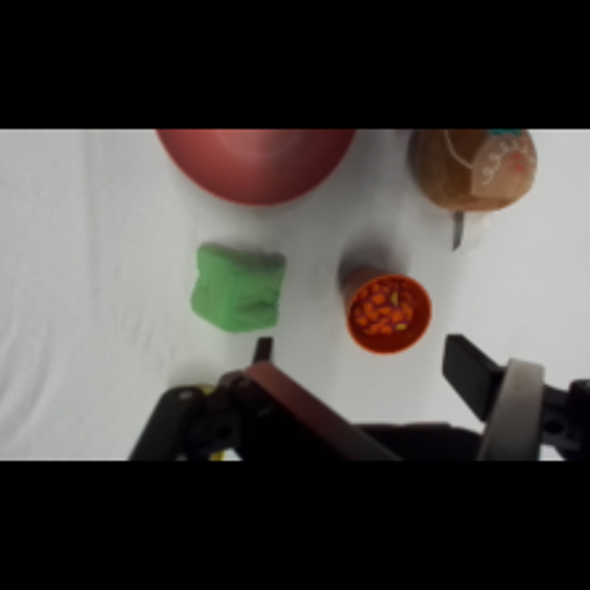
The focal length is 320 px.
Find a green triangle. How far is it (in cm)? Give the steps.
Position in the image: (241, 285)
Edges: (195, 283), (276, 295)
Size in the image = sqrt((276 - 195)^2 + (295 - 283)^2) = 82 px
Real size ≈ 9.0 cm
Distance = focal length * real size / size in the image = 320 * 9.0 / 82 = 35.1 cm
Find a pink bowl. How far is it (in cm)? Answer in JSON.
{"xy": [256, 161], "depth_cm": 31.7}
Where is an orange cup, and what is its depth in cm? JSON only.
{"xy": [388, 312], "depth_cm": 31.0}
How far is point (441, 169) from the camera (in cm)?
27.6
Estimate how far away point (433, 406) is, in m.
0.43
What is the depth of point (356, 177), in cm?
33.9
